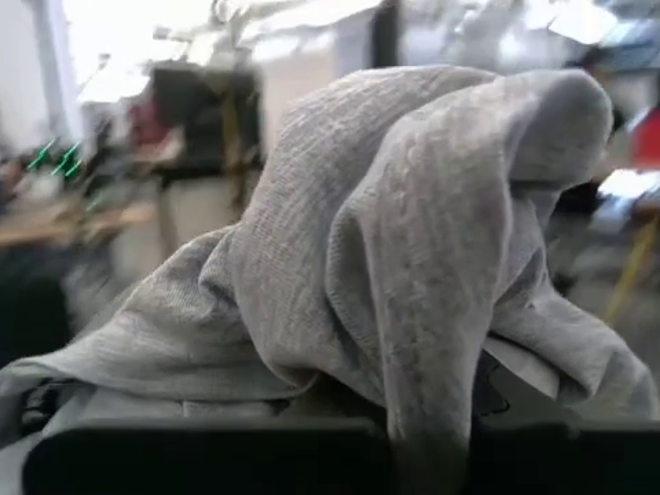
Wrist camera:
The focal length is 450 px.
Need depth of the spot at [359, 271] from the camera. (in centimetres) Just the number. 7.2
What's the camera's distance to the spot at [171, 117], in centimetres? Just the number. 236.0
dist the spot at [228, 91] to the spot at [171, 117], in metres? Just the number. 0.327
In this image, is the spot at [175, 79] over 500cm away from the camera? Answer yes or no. no
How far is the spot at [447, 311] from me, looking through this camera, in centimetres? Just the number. 6.5
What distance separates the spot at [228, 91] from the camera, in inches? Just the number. 94.8
